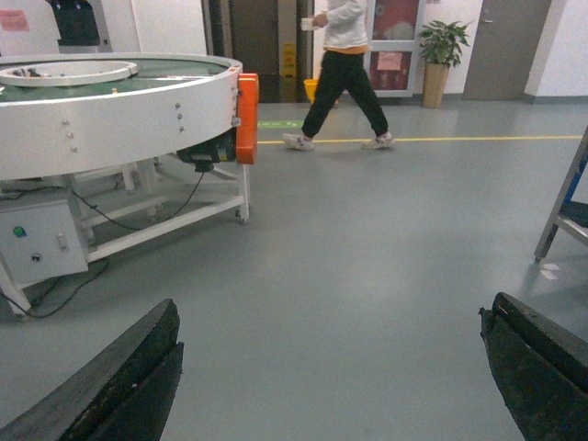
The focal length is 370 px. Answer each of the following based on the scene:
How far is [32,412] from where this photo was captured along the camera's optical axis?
0.064m

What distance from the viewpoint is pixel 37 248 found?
53.38 inches

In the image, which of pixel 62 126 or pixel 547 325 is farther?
pixel 62 126

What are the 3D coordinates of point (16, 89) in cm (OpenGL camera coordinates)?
(-117.9, 57.9, -152.1)

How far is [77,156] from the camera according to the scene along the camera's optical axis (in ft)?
3.984

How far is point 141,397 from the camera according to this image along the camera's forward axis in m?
0.079

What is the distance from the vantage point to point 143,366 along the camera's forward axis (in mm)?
80

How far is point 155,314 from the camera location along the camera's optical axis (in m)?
0.091

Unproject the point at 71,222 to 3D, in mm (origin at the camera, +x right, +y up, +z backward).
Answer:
(-861, 23, -1371)

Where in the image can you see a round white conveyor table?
[111,110]

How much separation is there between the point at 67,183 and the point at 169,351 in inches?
72.66

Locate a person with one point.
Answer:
[344,73]

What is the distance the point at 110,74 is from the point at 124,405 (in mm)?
1983

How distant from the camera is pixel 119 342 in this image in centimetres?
8.3

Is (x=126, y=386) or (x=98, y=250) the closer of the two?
(x=126, y=386)

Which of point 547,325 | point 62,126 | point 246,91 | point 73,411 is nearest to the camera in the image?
point 73,411

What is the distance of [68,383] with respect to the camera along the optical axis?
7.0 centimetres

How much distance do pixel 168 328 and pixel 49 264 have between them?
1613 mm
